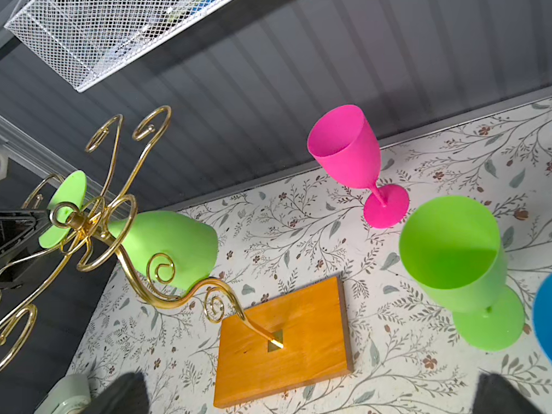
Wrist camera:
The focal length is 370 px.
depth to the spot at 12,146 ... 0.87 m
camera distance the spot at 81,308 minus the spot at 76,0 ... 0.51 m
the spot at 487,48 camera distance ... 0.49 m
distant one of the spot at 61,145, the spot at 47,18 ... the spot at 61,145
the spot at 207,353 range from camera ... 0.63 m
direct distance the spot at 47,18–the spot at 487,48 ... 0.57 m
